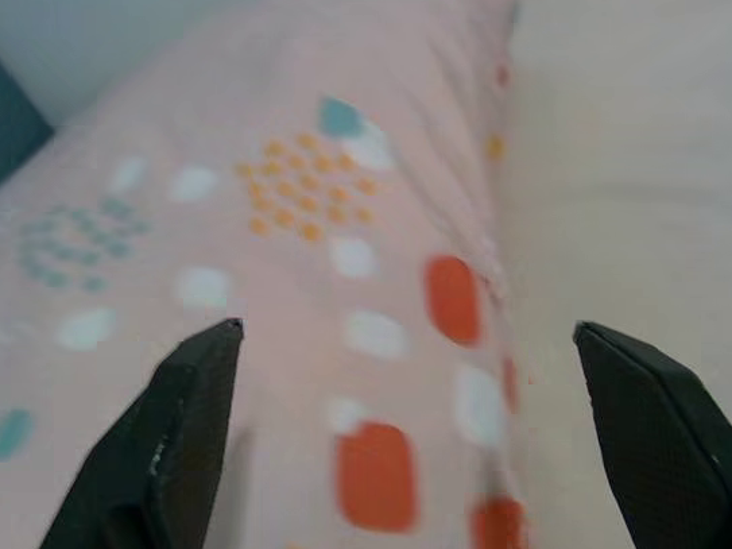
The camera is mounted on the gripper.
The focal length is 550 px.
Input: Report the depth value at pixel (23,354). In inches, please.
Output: Its depth is about 7.3 inches.
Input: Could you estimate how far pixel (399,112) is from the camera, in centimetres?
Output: I'd say 25.8 centimetres.
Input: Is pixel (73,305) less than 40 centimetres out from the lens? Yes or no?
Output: Yes.
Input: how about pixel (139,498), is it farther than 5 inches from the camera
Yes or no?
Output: No.
